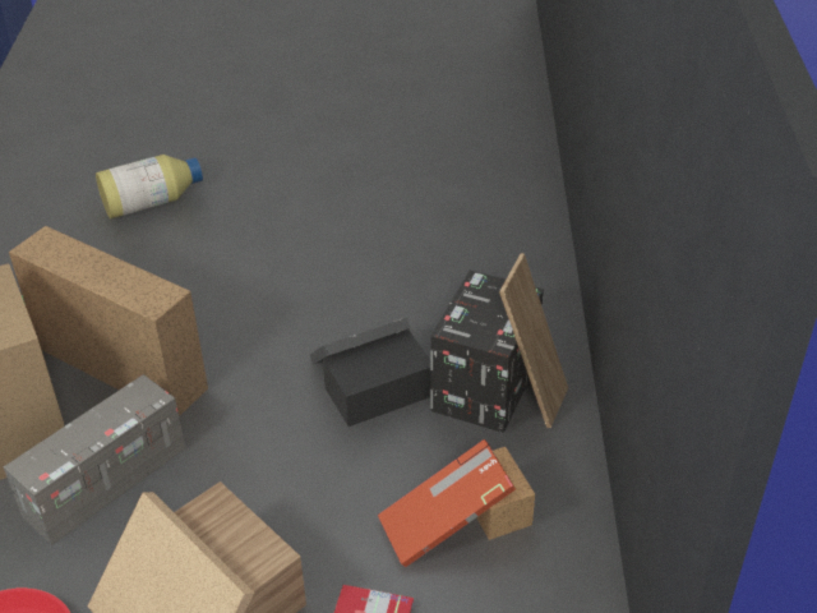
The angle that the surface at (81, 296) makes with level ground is 90°.
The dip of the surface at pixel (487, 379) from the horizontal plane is 90°.
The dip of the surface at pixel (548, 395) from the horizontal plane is 71°.
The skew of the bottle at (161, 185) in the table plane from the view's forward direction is 64°.
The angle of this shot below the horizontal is 42°.
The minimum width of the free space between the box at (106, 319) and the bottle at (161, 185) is 7 inches.
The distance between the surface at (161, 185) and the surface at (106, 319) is 12 inches.
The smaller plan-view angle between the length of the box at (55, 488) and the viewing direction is 43°.
